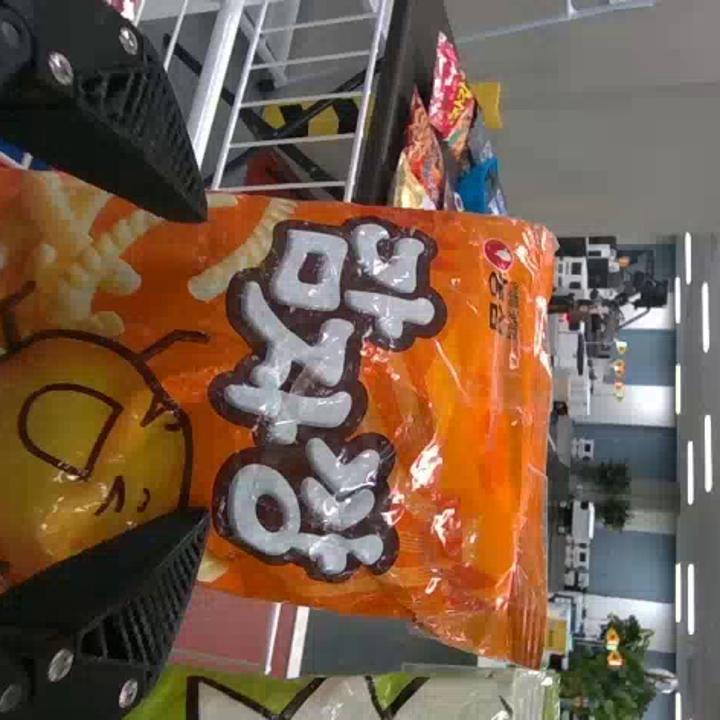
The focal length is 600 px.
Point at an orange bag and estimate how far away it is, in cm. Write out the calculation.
Position in the image: (322, 372)
Opposite edges: (224, 588), (271, 199)
Span in the image = √((271 − 224)² + (588 − 199)²) = 392 px
Real span ≈ 12.9 cm
Depth = focal length × real span ÷ span in the image = 600 × 12.9 ÷ 392 = 19.7 cm
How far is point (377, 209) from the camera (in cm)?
21.9
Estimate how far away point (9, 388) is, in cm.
17.0
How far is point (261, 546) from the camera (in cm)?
18.1
